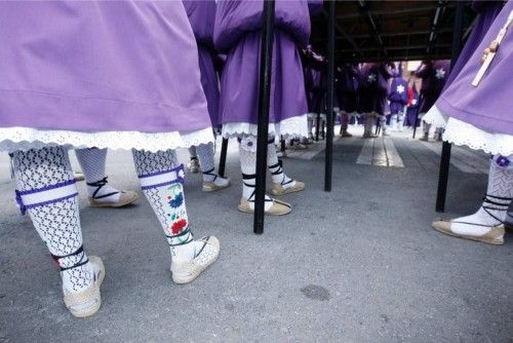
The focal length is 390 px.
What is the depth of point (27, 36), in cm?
88.2
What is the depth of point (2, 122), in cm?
85.6
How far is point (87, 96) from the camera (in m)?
0.919
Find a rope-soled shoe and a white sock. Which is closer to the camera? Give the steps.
Rope-soled shoe: at (483, 238), depth ≈ 141.3 cm
White sock: at (54, 211), depth ≈ 100.4 cm
Depths: 100.4 < 141.3
Answer: white sock
